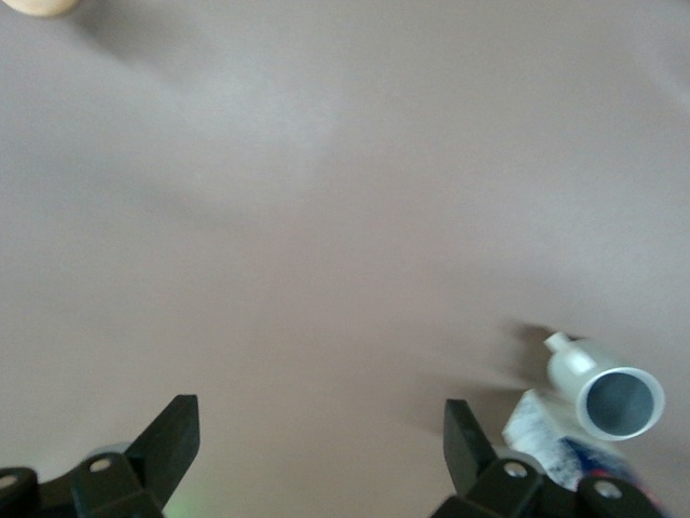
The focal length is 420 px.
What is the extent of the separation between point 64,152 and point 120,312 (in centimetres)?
22.6

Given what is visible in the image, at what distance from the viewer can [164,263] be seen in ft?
1.86

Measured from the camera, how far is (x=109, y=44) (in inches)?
20.44

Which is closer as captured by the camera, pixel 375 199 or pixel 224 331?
pixel 375 199

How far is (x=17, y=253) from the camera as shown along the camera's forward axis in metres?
0.58

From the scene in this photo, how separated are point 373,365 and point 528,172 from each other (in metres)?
0.32

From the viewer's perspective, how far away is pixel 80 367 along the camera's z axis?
23.93 inches

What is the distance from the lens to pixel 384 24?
486 millimetres

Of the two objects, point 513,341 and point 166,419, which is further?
point 513,341

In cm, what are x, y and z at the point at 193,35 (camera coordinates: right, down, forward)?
(-19.0, -28.0, 50.8)

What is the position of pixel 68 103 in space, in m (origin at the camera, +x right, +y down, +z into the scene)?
(-0.364, -0.209, 0.538)

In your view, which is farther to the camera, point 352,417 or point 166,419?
point 352,417

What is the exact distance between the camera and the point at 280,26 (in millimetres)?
497

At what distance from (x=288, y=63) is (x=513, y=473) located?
511 mm

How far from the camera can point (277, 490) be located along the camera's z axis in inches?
24.16

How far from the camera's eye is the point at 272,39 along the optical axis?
50.0 centimetres

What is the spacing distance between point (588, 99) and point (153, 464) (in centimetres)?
55.2

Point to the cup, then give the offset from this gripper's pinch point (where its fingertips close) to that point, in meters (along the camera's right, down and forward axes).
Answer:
[610,394], offset (0.334, 0.099, 0.346)
